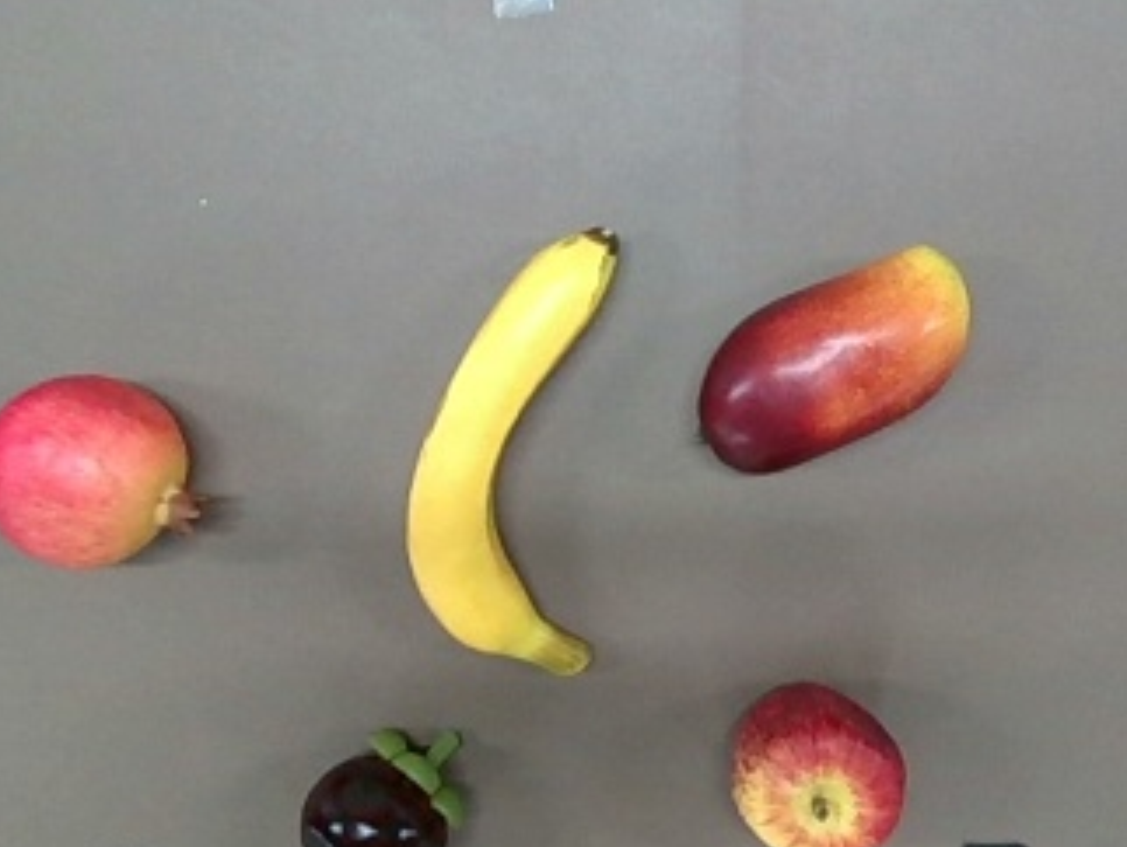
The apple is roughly 76 mm across.
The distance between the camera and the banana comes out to 552 mm.
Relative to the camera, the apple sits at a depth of 541 mm.
